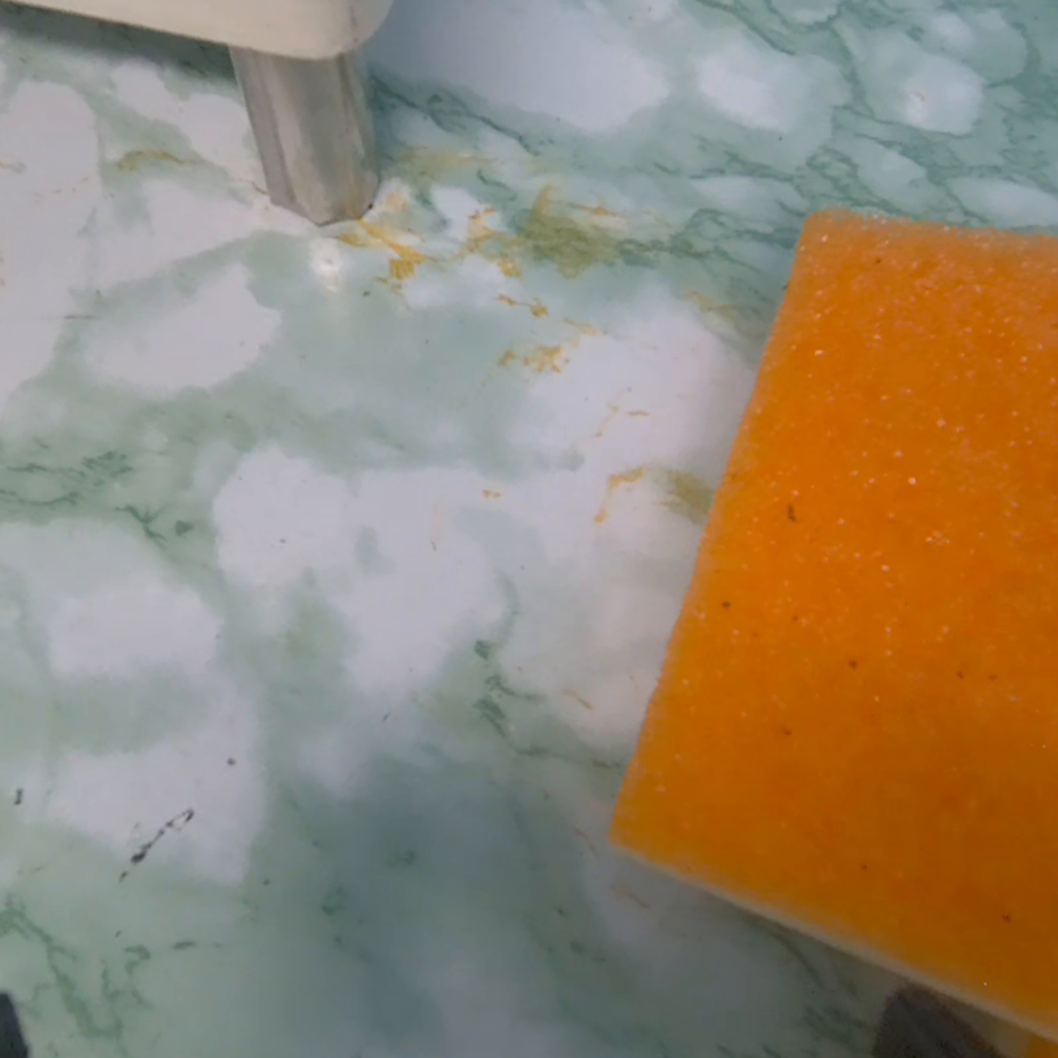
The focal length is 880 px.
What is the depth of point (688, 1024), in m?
0.138
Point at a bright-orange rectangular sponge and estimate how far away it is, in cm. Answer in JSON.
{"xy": [917, 759], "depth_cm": 12.1}
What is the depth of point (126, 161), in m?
0.195
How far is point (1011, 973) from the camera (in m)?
0.108
